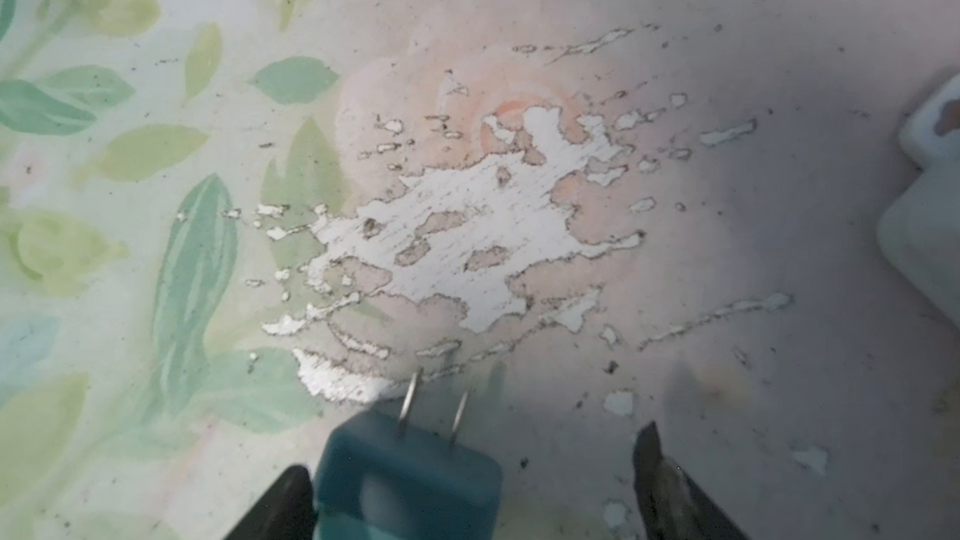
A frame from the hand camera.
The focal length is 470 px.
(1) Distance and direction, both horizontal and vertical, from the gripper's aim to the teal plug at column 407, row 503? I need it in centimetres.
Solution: left 1.3 cm / down 0.7 cm
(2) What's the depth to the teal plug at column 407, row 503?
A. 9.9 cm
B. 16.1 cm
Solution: A
